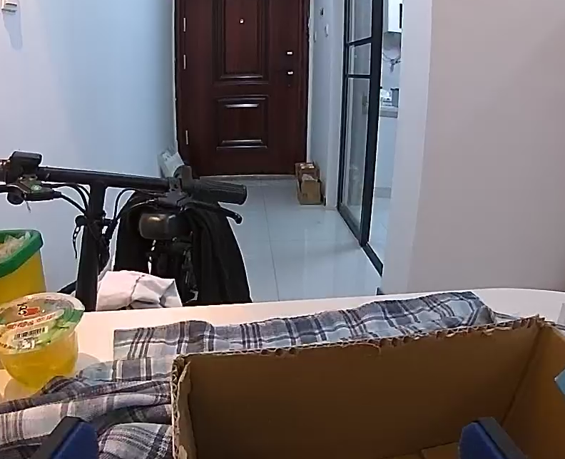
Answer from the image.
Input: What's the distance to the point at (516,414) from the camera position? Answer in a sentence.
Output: Looking through the camera, the point at (516,414) is about 23.3 cm away.
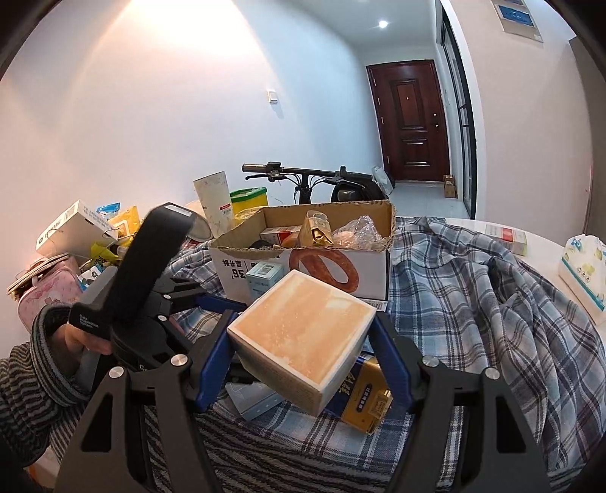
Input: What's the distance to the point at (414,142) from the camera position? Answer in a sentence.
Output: Looking through the camera, the point at (414,142) is about 322.5 cm away.
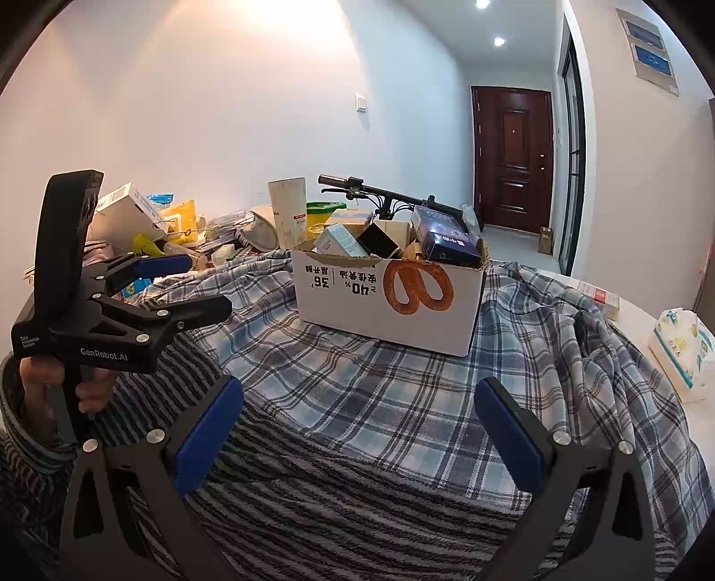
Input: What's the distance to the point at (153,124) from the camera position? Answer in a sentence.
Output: Looking through the camera, the point at (153,124) is about 52.1 cm away.
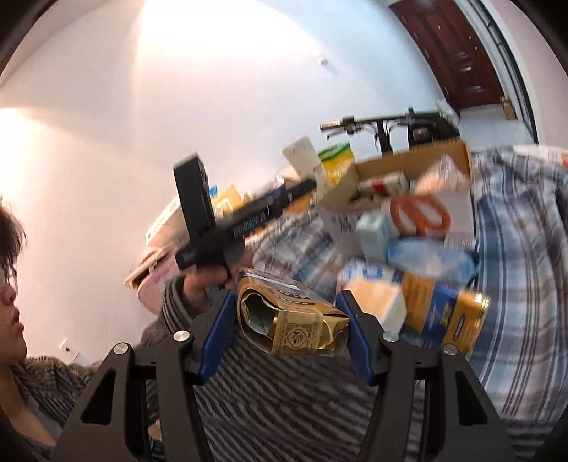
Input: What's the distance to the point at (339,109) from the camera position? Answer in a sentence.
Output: Looking through the camera, the point at (339,109) is about 115.7 cm away.
